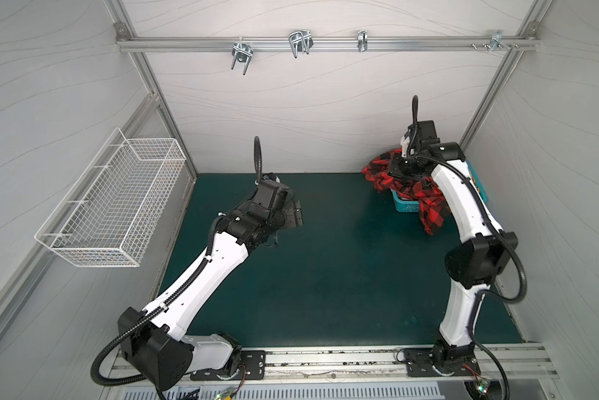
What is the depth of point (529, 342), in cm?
83.7
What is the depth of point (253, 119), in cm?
106.6
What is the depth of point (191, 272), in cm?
45.7
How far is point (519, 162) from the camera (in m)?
0.869
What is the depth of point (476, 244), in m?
0.501
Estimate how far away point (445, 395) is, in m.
0.712
